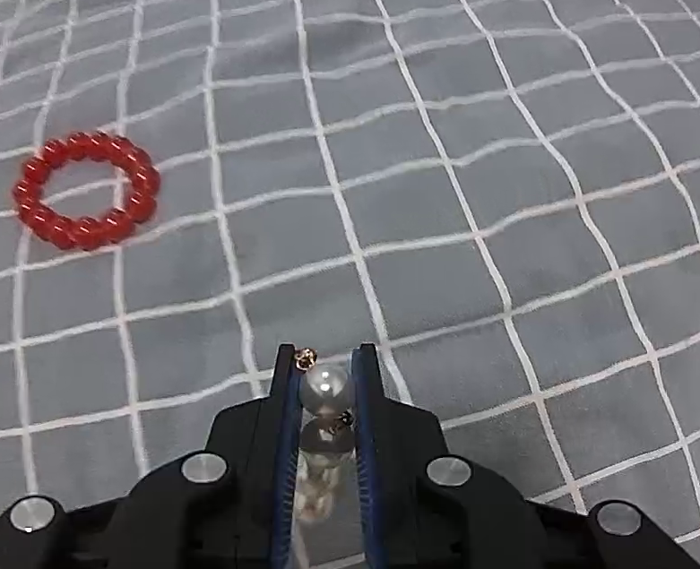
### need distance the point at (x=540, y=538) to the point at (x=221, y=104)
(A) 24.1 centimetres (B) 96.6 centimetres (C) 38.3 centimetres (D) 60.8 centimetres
A

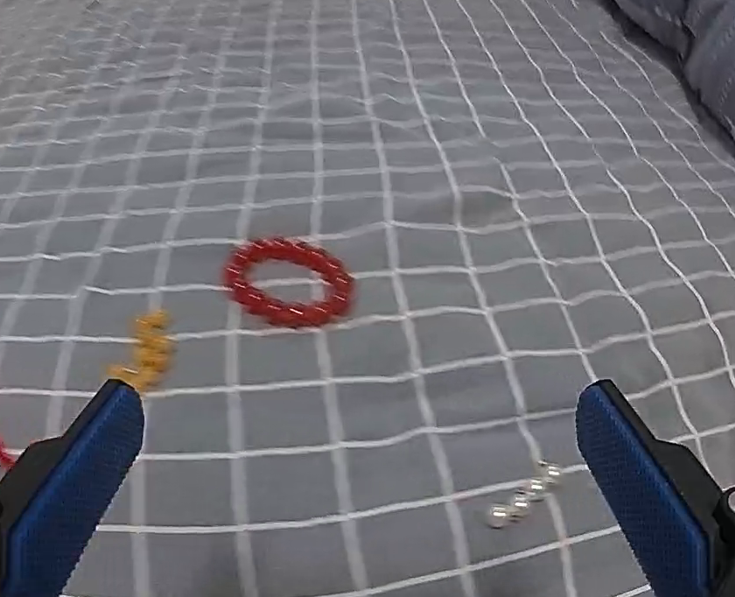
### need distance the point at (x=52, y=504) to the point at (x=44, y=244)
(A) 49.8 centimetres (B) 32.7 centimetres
B

